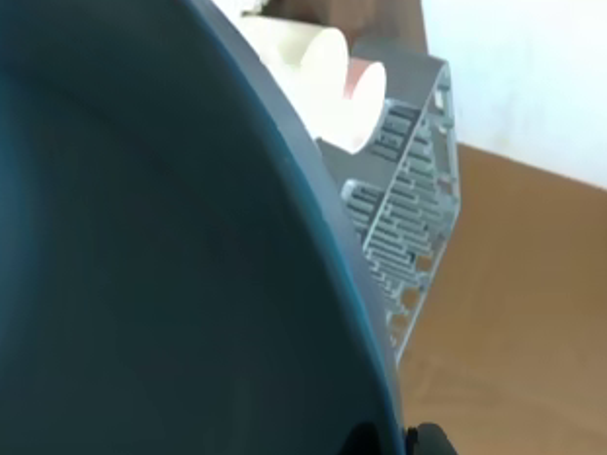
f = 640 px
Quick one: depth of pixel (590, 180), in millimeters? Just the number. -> 1145
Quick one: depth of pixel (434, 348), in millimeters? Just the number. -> 1112
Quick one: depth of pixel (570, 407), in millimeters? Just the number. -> 1039
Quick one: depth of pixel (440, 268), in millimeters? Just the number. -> 1154
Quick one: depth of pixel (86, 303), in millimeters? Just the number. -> 137
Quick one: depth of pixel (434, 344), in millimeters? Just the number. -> 1114
